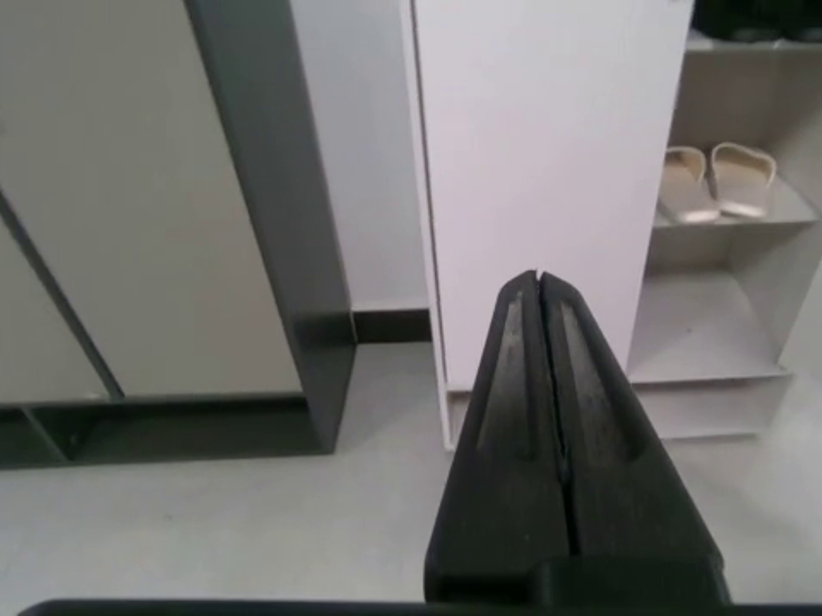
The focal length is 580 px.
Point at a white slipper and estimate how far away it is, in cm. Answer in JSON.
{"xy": [744, 168], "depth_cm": 77.0}
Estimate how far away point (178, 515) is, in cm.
81.1
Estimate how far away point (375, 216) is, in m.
0.910
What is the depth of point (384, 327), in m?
1.046
